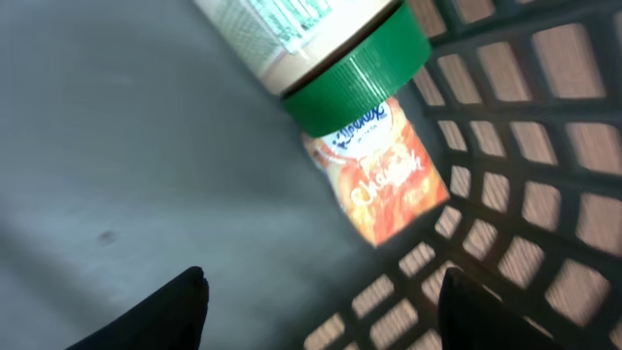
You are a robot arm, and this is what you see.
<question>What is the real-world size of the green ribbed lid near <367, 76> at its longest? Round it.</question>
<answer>Approximately 6 centimetres.</answer>
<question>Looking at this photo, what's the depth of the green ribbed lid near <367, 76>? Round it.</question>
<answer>The depth is 11 centimetres.</answer>
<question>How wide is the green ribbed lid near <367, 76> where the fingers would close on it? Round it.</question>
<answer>roughly 2 centimetres</answer>
